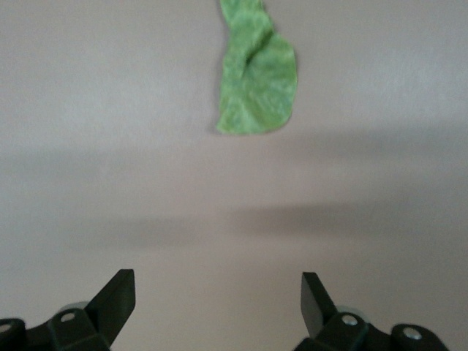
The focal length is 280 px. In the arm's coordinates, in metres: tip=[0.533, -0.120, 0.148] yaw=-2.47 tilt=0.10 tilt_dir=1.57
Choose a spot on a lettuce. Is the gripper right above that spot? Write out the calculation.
Lettuce: at (256, 80)
Going straight down, the gripper lands at: (236, 211)
Gap right in the image ≈ 0.023 m
Gap up in the image ≈ 0.137 m
Image right, in the arm's axes = (cos(yaw), sin(yaw)) = (cos(-2.47), sin(-2.47)) = (-0.783, -0.622)
Image up, in the arm's axes = (-sin(yaw), cos(yaw)) = (0.622, -0.783)
Move = gap right · image right + gap up · image up = 0.023 · (-0.783, -0.622) + 0.137 · (0.622, -0.783) = (0.067, -0.122) m
Target = tip + move = (0.533, -0.120) + (0.067, -0.122) = (0.600, -0.242) m
Distance to move = √(0.067² + (-0.122)²) = 0.139 m
Lined up (within 0.02 m)? 0.139 ≥ 0.02, so no
